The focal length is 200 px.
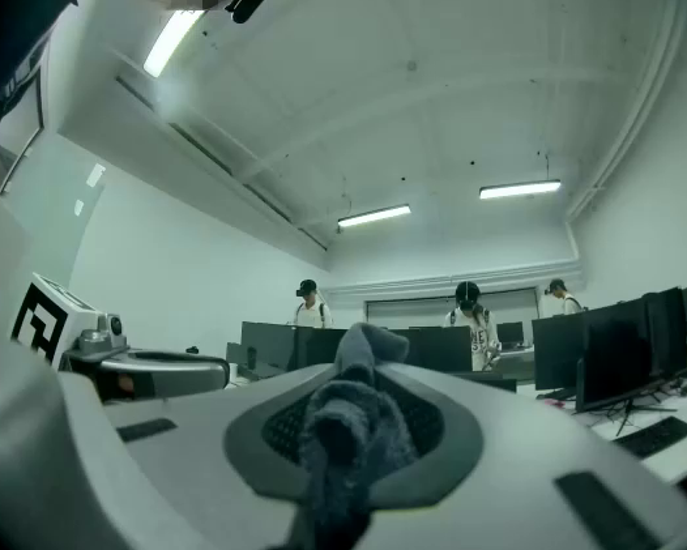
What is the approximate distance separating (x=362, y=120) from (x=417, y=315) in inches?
138.83

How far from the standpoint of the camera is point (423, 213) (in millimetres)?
3526

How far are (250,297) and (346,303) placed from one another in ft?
7.14

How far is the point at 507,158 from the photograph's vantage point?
2017 millimetres

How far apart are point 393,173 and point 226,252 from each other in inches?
109.64

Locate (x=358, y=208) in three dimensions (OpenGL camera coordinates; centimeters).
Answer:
(28.3, 128.9, -365.4)

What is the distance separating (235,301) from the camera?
8.966 ft

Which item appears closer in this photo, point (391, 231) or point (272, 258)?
point (272, 258)

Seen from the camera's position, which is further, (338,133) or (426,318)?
(426,318)

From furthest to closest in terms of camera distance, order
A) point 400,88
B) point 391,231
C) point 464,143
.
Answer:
point 391,231
point 464,143
point 400,88

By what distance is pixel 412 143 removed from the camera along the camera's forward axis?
7.139 ft

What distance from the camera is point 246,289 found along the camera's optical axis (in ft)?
9.58

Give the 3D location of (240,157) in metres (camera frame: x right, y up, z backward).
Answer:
(-1.587, 1.766, -2.541)

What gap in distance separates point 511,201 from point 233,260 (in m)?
4.85

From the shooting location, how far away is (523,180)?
226.8 centimetres

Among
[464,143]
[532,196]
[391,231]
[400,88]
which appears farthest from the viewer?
[391,231]

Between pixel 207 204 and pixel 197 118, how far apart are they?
46.88 inches

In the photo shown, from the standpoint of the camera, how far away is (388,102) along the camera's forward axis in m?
1.63

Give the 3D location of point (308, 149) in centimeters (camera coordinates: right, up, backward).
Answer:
(-50.6, 175.2, -244.8)

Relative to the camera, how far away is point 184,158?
2062 millimetres

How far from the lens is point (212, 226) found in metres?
2.49

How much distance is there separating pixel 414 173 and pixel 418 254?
5.406 ft
